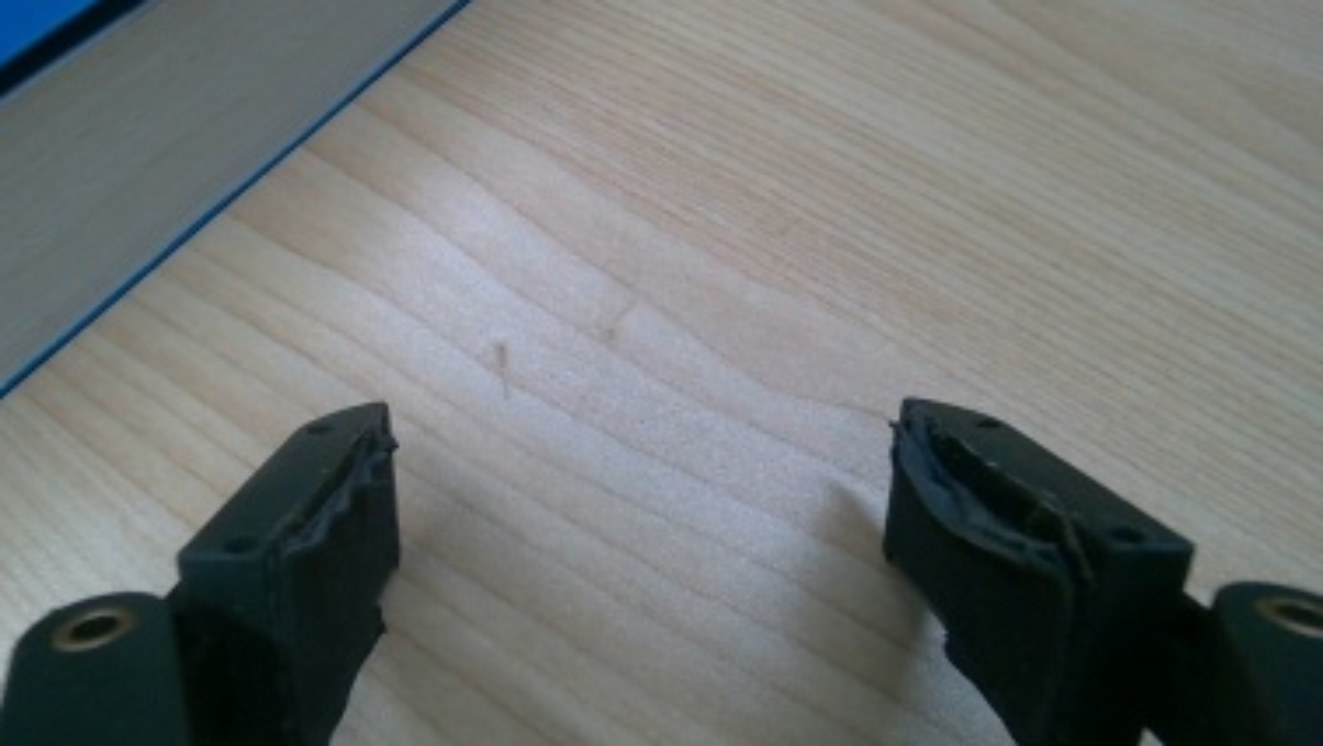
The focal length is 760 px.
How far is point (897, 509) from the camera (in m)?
0.087
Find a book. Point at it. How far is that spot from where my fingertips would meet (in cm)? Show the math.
Where the fingertips would meet: pixel (639, 453), depth: about 11.2 cm
Book: pixel (5, 229), depth: about 10.3 cm
Forward = object depth - fingertip depth = 10.3 - 11.2 = -0.9 cm
Right of the fingertips: about -8.7 cm
Down from the fingertips: about -3.1 cm
Straight-line distance = sqrt(forward^2 + right^2 + down^2) = sqrt((-0.9)^2 + (-8.7)^2 + (-3.1)^2) = 9.3 cm
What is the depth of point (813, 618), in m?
0.101
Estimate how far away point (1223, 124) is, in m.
0.144
